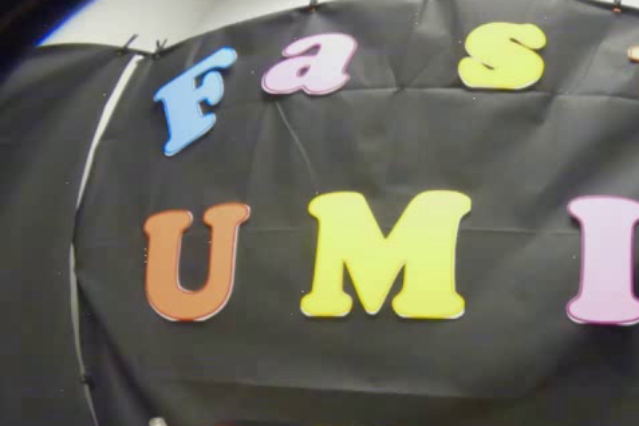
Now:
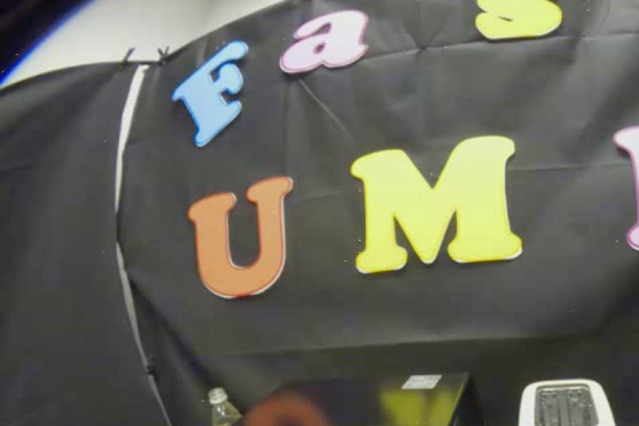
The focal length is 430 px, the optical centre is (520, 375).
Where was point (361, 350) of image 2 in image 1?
[296, 391]
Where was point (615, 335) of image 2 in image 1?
[545, 400]
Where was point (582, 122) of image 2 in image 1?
[540, 186]
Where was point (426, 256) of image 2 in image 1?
[370, 306]
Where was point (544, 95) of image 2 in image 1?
[508, 154]
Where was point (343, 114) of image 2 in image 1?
[311, 146]
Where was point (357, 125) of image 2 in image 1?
[322, 160]
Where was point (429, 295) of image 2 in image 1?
[368, 345]
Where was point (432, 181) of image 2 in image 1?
[385, 230]
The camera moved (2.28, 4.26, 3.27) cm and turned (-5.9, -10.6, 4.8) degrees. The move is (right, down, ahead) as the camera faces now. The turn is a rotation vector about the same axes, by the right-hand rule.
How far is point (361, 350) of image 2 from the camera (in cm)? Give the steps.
Same point in image 1: (296, 391)
Lens distortion: too large to triangulate
Depth by eye ≈ 89.4 cm
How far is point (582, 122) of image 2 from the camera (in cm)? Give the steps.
Same point in image 1: (540, 186)
Lens distortion: too large to triangulate
Depth by eye ≈ 71.7 cm
